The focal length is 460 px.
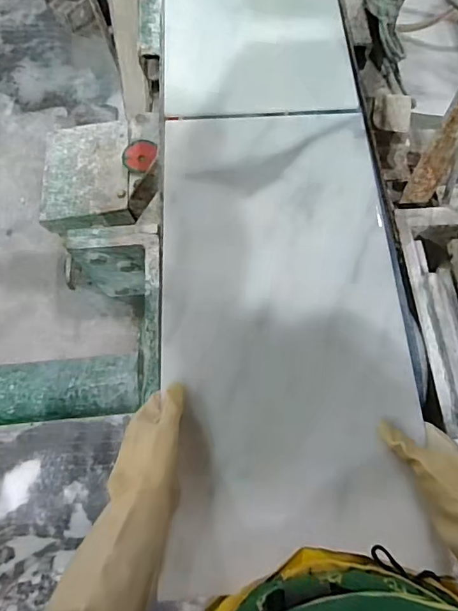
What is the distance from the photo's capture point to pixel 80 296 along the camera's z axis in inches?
55.03

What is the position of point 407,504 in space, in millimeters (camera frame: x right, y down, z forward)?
(190, 206, 495)

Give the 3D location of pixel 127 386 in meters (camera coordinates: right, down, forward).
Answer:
(-0.141, 0.110, 0.684)

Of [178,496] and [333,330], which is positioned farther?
[333,330]

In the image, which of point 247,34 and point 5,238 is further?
point 5,238

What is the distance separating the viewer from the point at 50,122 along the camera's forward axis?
160.4cm

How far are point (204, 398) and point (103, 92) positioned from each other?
143.7 centimetres

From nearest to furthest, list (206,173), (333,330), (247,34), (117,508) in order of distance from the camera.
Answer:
(117,508)
(333,330)
(206,173)
(247,34)

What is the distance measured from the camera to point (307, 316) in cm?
58.2

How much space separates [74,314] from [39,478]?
430mm

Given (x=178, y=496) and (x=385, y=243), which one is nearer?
(x=178, y=496)

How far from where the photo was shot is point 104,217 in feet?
3.512

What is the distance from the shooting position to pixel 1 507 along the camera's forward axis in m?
1.248

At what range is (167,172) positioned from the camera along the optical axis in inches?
25.69

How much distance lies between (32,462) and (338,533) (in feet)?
3.296

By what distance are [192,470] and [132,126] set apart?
876 millimetres

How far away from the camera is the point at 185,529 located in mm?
514

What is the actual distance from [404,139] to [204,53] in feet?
1.239

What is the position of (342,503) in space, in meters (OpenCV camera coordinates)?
(0.125, 0.210, 0.513)

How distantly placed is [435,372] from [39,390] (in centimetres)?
54.8

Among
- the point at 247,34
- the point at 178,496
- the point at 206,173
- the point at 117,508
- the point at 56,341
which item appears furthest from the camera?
the point at 56,341

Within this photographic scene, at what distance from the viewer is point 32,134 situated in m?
1.584

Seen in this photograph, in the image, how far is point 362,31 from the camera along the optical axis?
2.428 ft
